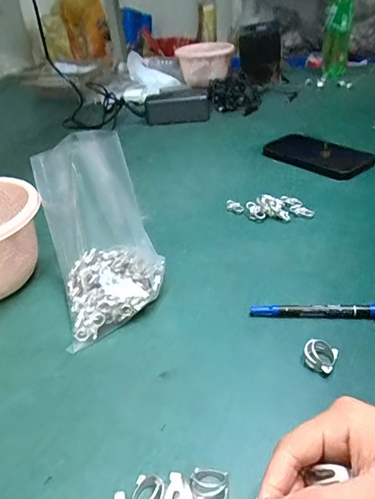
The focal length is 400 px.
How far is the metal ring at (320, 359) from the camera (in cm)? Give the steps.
Edge pixels: (303, 349), (336, 363)
Actual span ≈ 2.7 cm
Apparent span = √((336 − 303)² + (363 − 349)²) = 36 px
Distance = focal length × actual span ÷ apparent span = 400 × 2.7 ÷ 36 = 30.0 cm
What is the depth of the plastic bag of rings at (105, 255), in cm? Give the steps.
Edge pixels: (77, 131), (118, 327)
Actual span ≈ 18.4 cm
Apparent span = √((118 − 77)² + (327 − 131)²) = 200 px
Distance = focal length × actual span ÷ apparent span = 400 × 18.4 ÷ 200 = 36.8 cm
